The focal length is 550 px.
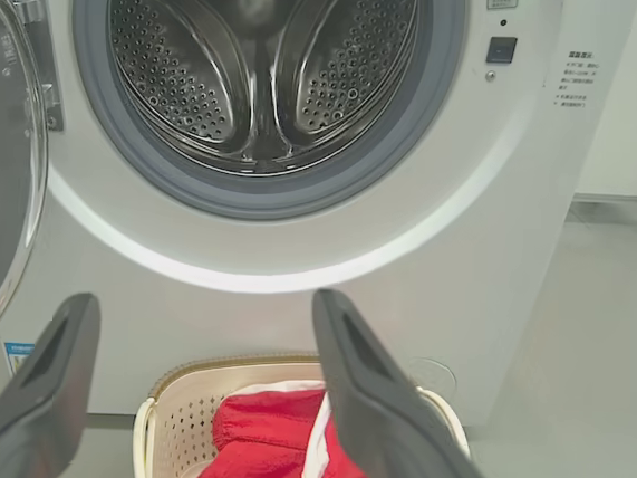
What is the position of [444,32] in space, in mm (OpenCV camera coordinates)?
(88, -146, 406)

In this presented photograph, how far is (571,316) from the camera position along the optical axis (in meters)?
1.007

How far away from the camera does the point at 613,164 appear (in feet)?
3.776

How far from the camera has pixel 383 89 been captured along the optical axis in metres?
0.452

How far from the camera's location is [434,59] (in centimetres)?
41.7

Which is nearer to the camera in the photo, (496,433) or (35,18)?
(35,18)

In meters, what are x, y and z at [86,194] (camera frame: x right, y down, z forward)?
(-0.188, -0.036, 0.421)

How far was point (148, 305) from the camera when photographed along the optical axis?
47.8 centimetres

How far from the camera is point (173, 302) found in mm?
482

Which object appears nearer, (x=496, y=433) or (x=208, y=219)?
(x=208, y=219)

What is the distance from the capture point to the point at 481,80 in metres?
0.437

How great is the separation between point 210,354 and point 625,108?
91.5 cm

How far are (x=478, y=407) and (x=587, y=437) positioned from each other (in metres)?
0.224

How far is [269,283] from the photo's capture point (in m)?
0.492

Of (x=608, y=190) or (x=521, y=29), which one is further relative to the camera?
(x=608, y=190)

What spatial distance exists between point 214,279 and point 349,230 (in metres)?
0.124

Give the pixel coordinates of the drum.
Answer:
(261,44)

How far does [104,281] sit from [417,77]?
30.3 centimetres
